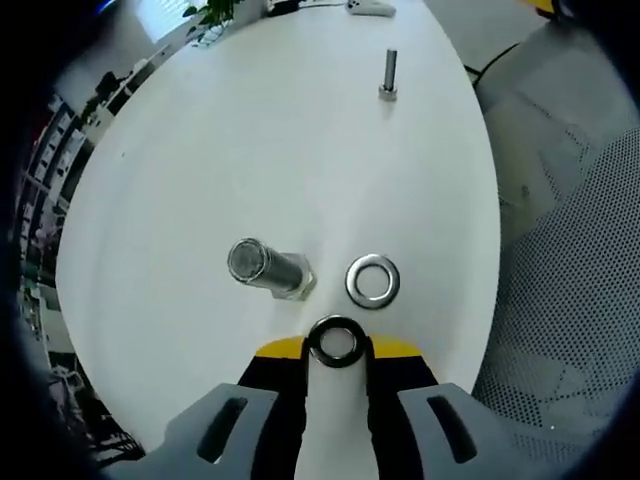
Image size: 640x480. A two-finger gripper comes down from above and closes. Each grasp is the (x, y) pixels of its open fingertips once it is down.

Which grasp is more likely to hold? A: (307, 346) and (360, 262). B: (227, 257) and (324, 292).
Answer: B

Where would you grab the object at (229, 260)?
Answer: [[253, 312], [298, 230]]

